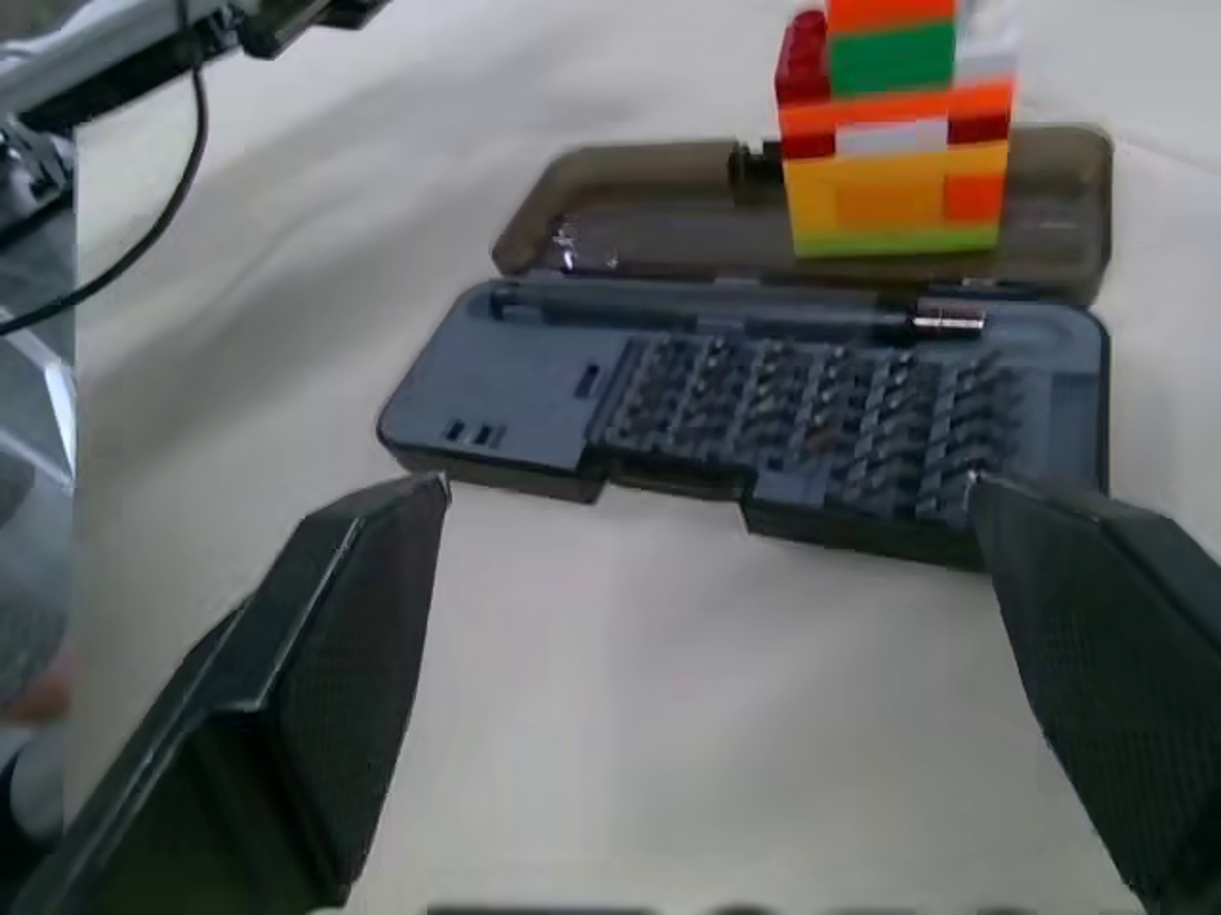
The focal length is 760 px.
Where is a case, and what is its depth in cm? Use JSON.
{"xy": [836, 408], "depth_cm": 20.6}
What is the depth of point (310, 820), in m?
0.063
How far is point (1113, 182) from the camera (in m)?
0.247
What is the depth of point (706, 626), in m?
0.189
